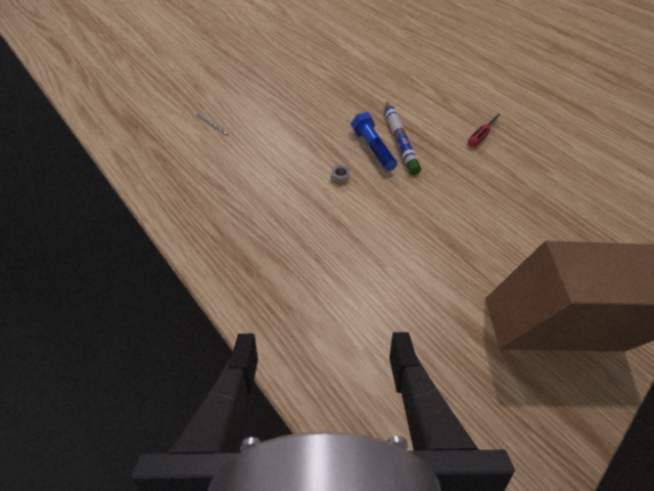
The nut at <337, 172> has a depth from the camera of 379 mm.
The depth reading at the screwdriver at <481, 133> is 414 mm.
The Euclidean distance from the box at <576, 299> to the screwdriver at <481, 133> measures 268 mm.
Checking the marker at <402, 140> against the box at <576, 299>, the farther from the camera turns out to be the marker.
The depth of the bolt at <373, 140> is 389 mm.
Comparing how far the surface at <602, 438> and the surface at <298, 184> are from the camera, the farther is the surface at <298, 184>.
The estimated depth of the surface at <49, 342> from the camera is 1175 mm.
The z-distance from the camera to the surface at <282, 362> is 267 mm.
